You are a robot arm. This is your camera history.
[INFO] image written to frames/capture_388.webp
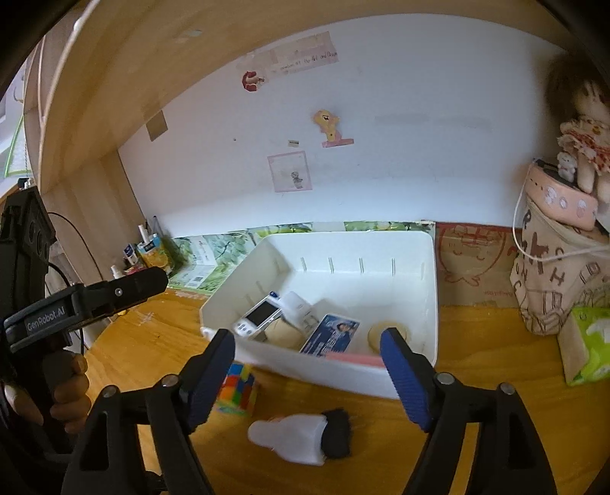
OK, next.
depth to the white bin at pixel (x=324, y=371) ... 23.5 cm
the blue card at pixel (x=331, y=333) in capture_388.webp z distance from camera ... 30.1 cm
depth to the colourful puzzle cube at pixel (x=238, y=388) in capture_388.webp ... 24.5 cm
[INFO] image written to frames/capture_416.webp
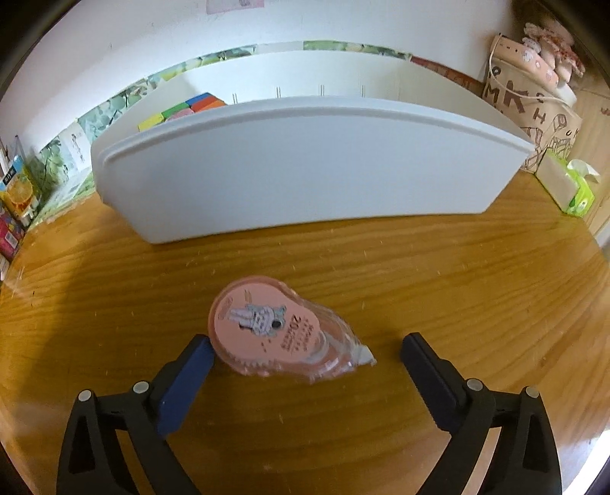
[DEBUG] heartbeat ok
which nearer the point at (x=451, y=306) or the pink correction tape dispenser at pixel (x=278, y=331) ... The pink correction tape dispenser at pixel (x=278, y=331)
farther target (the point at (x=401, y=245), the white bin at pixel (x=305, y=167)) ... The point at (x=401, y=245)
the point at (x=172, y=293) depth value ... 12.8 cm
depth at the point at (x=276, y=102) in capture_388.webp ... 30.5 cm
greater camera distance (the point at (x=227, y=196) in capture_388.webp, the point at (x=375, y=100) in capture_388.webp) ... The point at (x=227, y=196) in capture_388.webp
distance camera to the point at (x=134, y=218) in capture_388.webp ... 58.0 cm
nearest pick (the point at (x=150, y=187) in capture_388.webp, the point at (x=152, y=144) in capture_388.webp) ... The point at (x=152, y=144) in capture_388.webp
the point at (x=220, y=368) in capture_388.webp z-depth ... 9.1 cm
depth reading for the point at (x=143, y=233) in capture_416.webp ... 13.0 cm
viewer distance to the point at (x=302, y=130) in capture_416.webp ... 9.1 cm
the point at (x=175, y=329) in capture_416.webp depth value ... 11.7 cm
